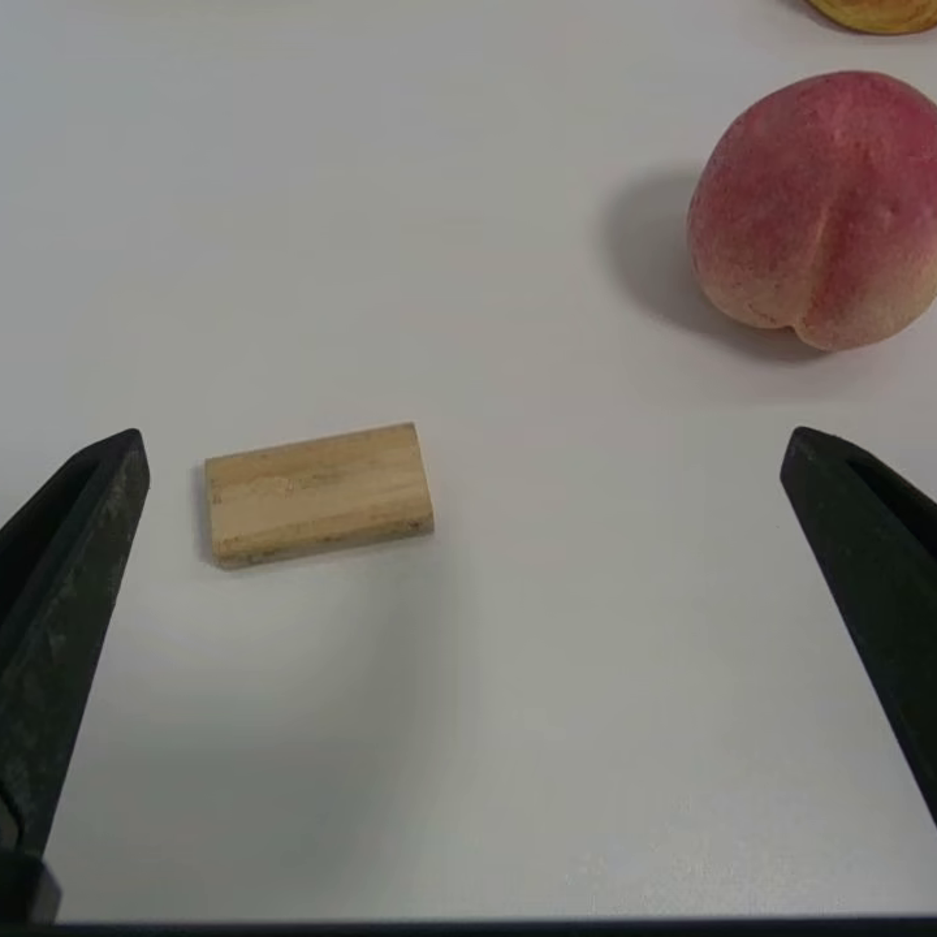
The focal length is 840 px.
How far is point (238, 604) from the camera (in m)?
0.239
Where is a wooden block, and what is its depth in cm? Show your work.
Location: (318, 492)
Opposite edges: (203, 517), (427, 476)
Size in the image = sqrt((427 - 203)**2 + (517 - 476)**2) = 228 px
Real size ~ 6.3 cm
Distance from the camera = focal length * real size / size in the image = 840 * 6.3 / 228 = 23.2 cm
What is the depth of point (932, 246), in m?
0.209
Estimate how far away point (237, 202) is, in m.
0.297
